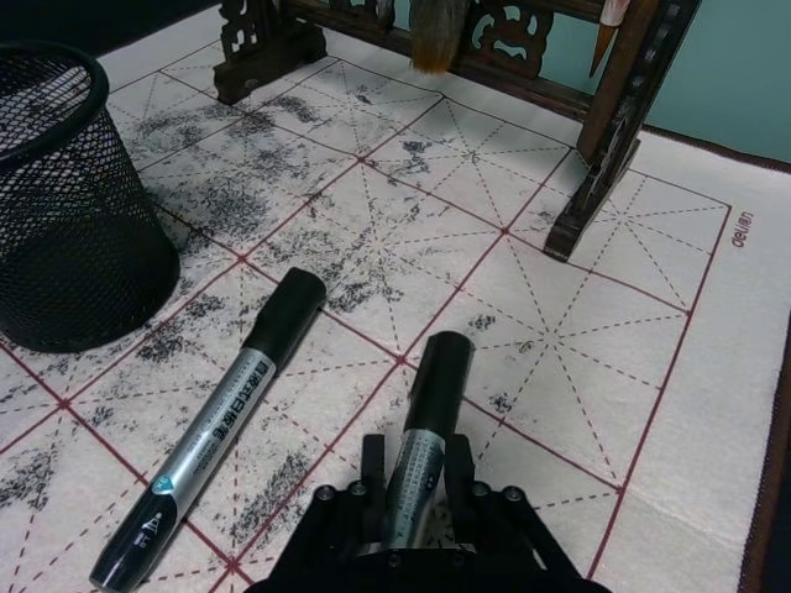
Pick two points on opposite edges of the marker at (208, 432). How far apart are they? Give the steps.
Physical size ≈ 1.6 cm
Endpoints: (192, 422), (227, 445)
Apparent size = √((227 − 192)² + (445 − 422)²) = 42 px
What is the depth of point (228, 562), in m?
0.17
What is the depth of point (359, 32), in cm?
29.6
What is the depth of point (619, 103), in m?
0.22
